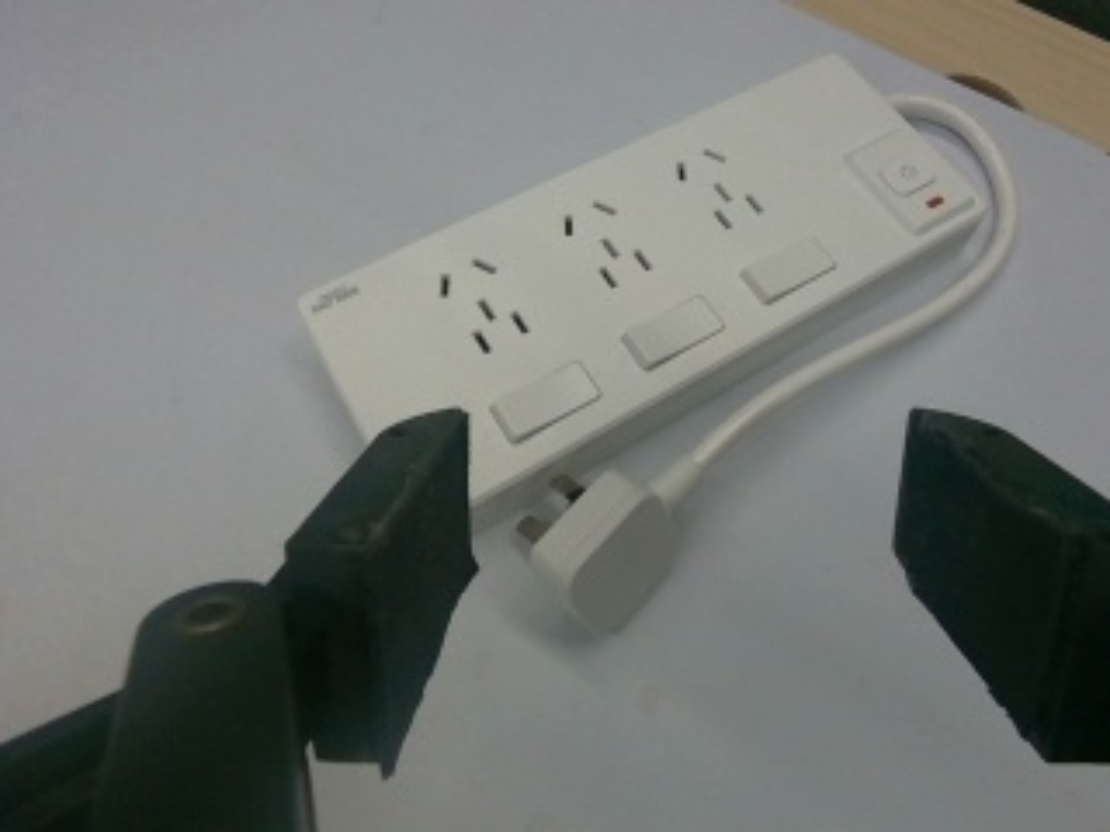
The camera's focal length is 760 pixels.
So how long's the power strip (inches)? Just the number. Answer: 8.1
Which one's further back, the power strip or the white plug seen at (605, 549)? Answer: power strip
